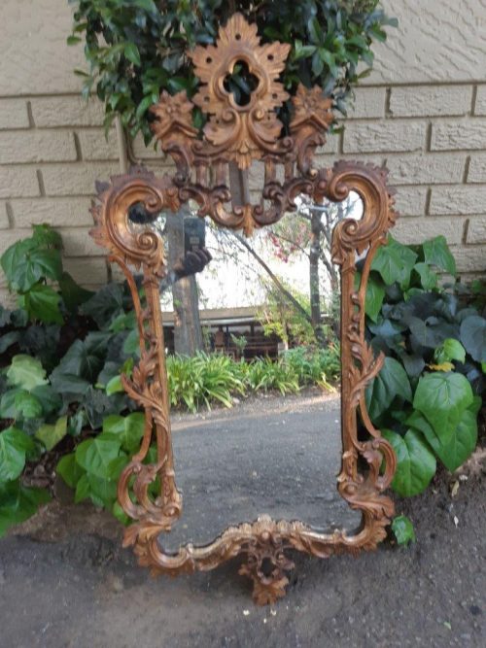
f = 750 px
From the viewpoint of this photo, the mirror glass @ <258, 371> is 1.7 meters away.
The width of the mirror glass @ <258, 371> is 0.4 meters.
